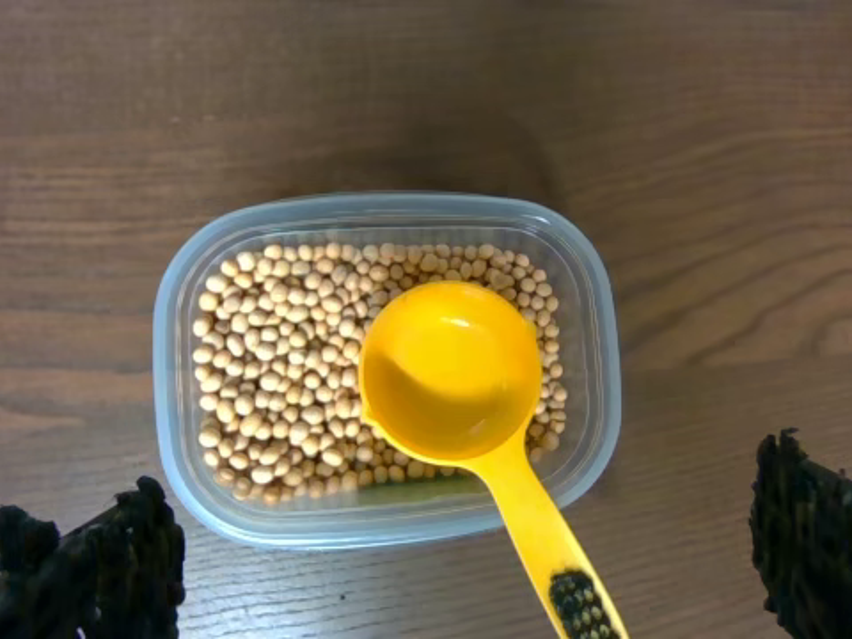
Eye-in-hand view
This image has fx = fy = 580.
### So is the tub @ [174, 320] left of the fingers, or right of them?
My answer: left.

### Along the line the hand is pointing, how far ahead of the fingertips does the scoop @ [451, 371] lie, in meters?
Around 0.112m forward.

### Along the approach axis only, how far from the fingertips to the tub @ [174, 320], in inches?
Approx. 4.0in.

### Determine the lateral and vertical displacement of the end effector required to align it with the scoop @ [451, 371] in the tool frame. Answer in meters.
You'd move 0.002m right and 0.035m down.

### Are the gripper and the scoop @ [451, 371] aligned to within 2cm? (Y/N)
N.

